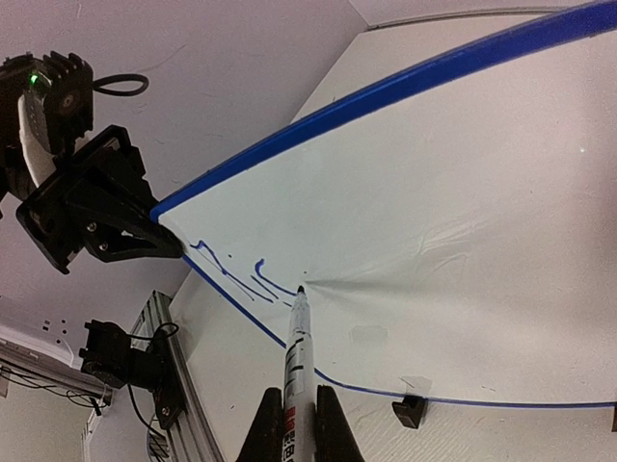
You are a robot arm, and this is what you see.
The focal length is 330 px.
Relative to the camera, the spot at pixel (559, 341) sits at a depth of 10.9cm.
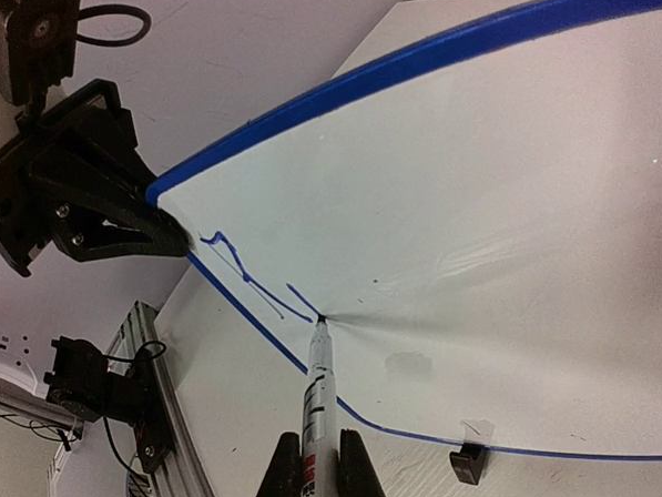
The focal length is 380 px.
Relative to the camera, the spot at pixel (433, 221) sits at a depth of 9.1cm.
